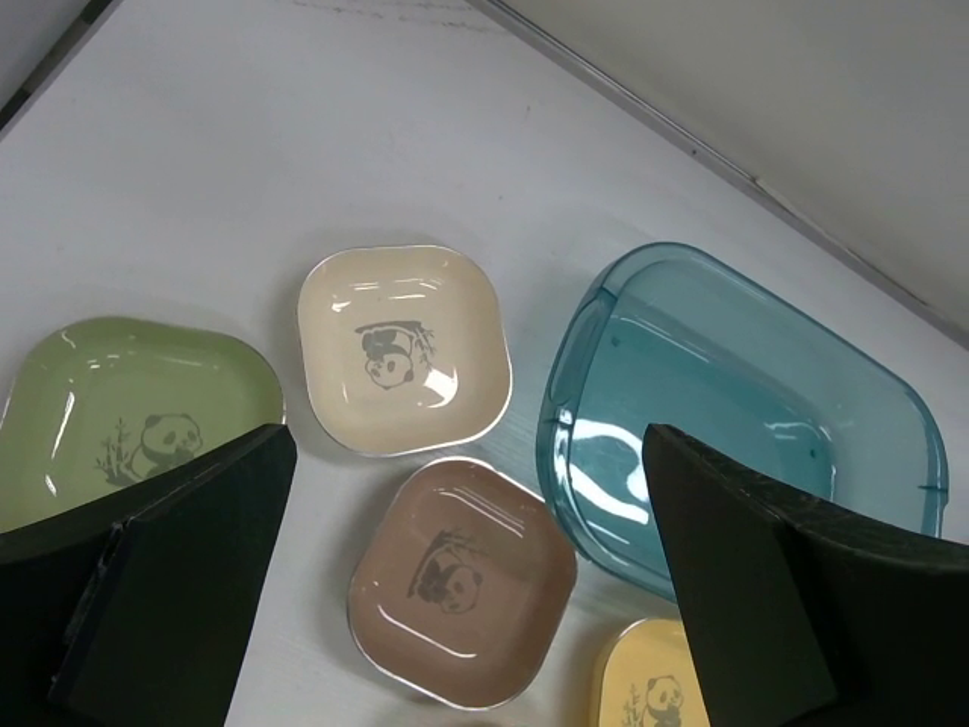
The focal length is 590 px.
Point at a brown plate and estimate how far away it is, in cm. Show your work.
Location: (462, 583)
Edges: (411, 685), (520, 486)
Apparent span = √((520 - 411)² + (685 - 486)²) = 227 px
Physical span ≈ 14.5 cm
Distance from the camera = focal length × physical span / apparent span = 590 × 14.5 / 227 = 37.7 cm
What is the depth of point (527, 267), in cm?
49.1
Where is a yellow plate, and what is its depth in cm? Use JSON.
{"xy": [647, 688], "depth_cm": 45.5}
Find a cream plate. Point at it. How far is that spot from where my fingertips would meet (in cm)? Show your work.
Where the fingertips would meet: at (465, 436), depth ≈ 14.9 cm
Cream plate: at (405, 352), depth ≈ 43.8 cm
Ahead = object depth - fingertip depth = 43.8 - 14.9 = 28.9 cm
Right of the fingertips ≈ -5.6 cm
Down from the fingertips ≈ -3.1 cm
Straight-line distance = √(ahead² + right² + down²) = √(28.9² + (-5.6)² + (-3.1)²) = 29.6 cm
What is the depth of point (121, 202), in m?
0.388
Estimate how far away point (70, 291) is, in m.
0.367
